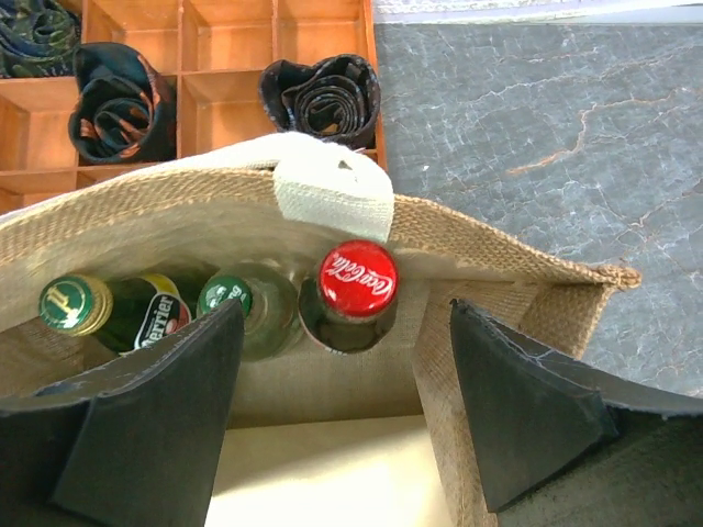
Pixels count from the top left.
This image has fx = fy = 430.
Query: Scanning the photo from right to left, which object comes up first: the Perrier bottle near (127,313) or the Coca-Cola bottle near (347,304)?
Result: the Coca-Cola bottle
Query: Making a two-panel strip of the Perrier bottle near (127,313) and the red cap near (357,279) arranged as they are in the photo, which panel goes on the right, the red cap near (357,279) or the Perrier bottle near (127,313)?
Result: the red cap
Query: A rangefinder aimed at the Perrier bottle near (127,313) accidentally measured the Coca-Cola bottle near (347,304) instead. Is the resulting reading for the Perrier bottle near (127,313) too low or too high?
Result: too low
